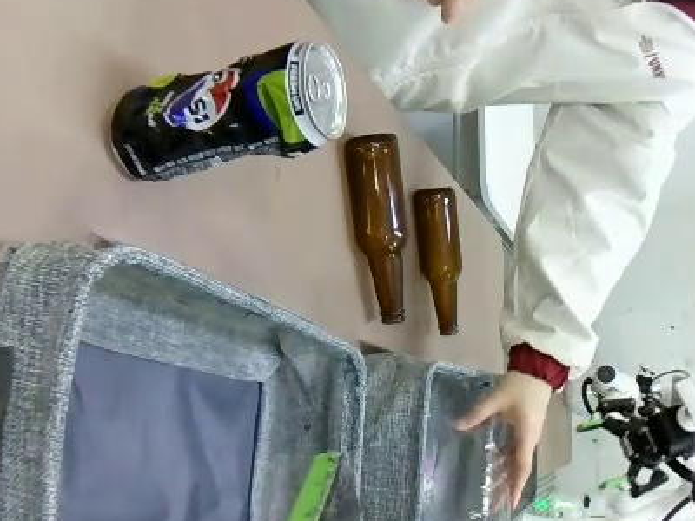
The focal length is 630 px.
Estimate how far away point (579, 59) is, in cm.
66.4
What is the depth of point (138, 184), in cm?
35.4
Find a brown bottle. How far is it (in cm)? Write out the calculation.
Position in the image: (372, 167)
Opposite edges: (369, 135), (393, 321)
Apparent size = √((393 - 369)² + (321 - 135)²) = 188 px
Actual size ≈ 19.0 cm
Depth = focal length · actual size / apparent size = 630 · 19.0 / 188 = 63.7 cm
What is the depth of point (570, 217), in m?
0.707
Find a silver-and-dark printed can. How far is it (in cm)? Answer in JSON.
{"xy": [277, 101], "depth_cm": 29.9}
